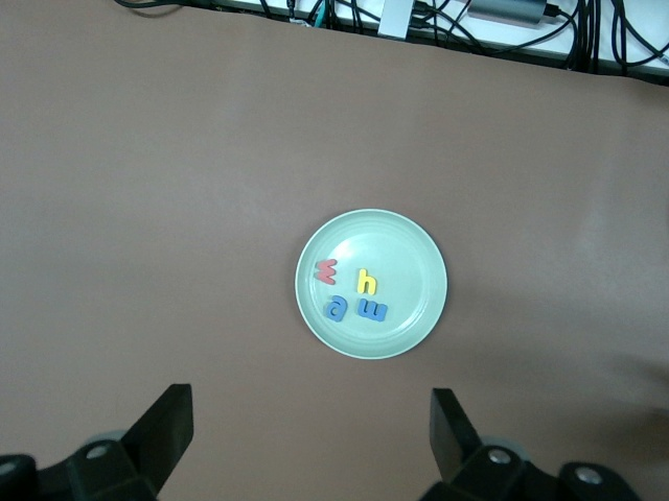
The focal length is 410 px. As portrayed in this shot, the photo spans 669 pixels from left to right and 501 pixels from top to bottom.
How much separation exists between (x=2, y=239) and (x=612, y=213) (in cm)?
87.1

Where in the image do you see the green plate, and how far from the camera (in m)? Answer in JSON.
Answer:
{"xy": [401, 256], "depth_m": 0.550}

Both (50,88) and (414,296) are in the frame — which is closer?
(414,296)

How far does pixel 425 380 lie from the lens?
1.825 ft

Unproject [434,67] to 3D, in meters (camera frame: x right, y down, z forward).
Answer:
(0.132, -0.256, 0.550)

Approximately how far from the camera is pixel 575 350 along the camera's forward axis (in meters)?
0.539

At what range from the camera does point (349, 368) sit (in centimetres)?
56.5

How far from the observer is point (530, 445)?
21.51 inches

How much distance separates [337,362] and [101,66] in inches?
21.64

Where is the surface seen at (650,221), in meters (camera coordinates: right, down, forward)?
(0.412, -0.044, 0.529)

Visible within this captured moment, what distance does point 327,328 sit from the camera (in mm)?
556

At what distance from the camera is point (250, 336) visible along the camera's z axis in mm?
576

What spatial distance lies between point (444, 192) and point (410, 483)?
407 mm

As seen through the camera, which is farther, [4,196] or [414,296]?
[4,196]

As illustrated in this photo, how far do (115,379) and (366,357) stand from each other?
0.374 m

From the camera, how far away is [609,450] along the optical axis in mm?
538

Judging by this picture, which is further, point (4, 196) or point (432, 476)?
point (4, 196)

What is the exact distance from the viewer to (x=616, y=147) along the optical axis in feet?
1.742
